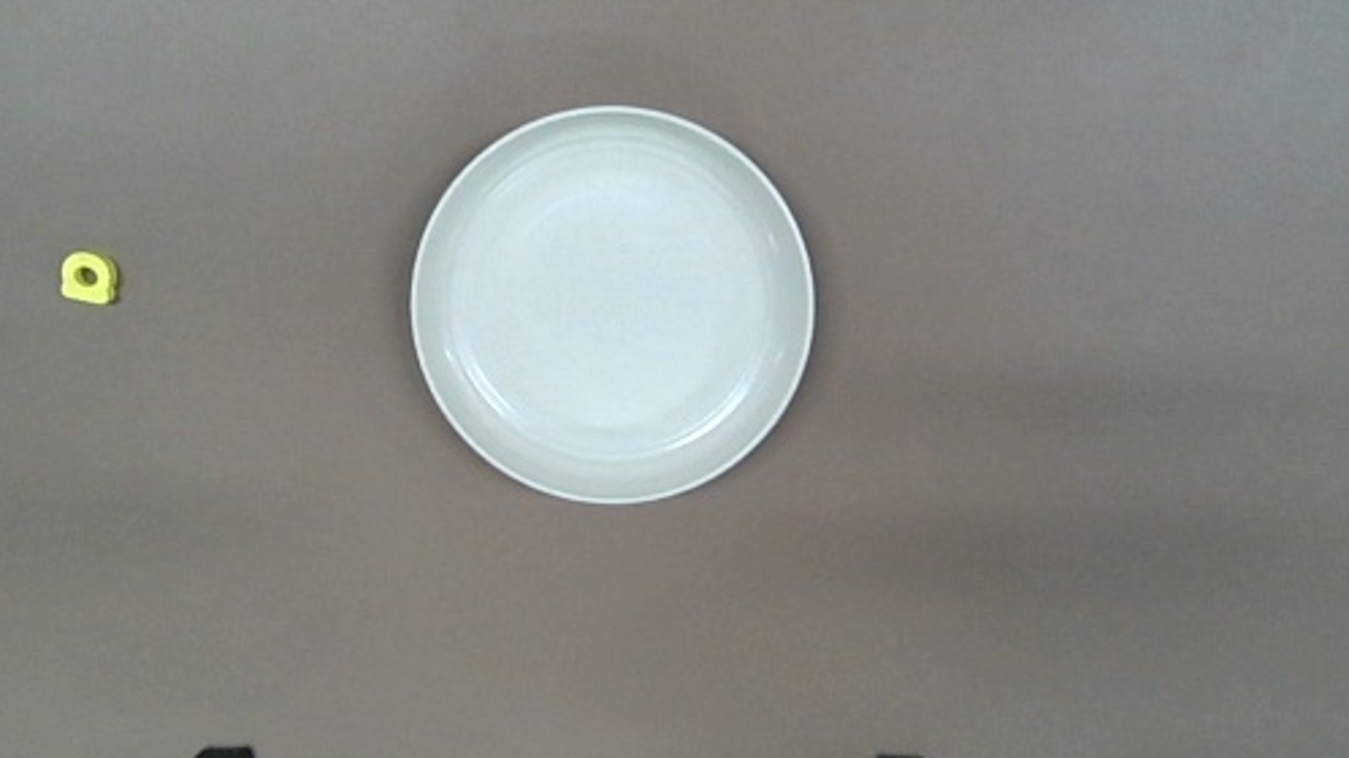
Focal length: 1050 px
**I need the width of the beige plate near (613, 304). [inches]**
Around 7.9in

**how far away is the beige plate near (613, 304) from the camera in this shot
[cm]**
Around 53.5cm

